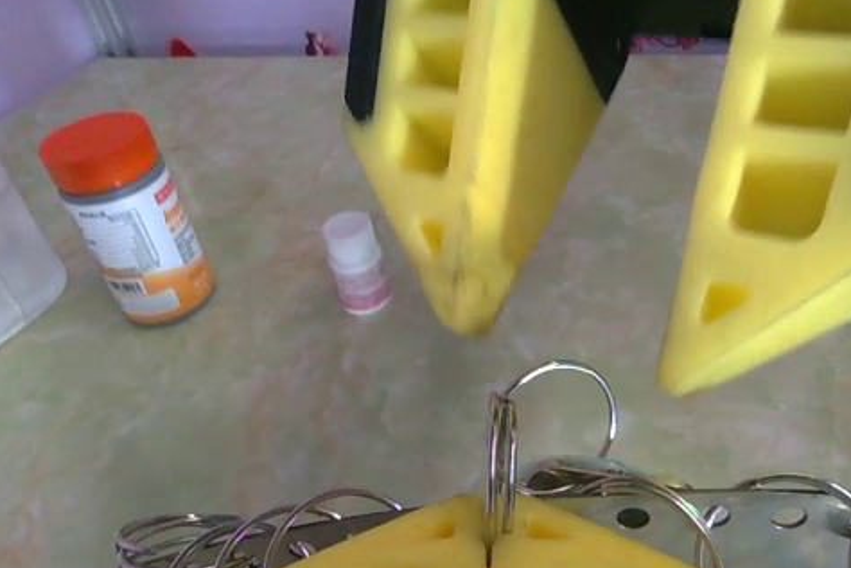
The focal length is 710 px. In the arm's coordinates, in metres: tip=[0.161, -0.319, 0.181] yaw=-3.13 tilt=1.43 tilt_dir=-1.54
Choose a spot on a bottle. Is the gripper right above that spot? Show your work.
Bottle: at (131, 218)
Going straight down, the gripper lands: below the image
Gap right in the image: about -0.193 m
Gap up in the image: about 0.234 m
Image right, in the arm's axes = (cos(yaw), sin(yaw)) = (cos(-3.13), sin(-3.13)) = (-1.000, -0.012)
Image up, in the arm's axes = (-sin(yaw), cos(yaw)) = (0.012, -1.000)
Move = gap right * image right + gap up * image up = -0.193 * (-1.000, -0.012) + 0.234 * (0.012, -1.000) = (0.196, -0.232) m
Goal = tip + move = (0.161, -0.319) + (0.196, -0.232) = (0.357, -0.551) m
Length of the move = sqrt(0.196^2 + (-0.232)^2) = 0.304 m
Lined up (within 0.02 m)? 0.304 >= 0.02, so no
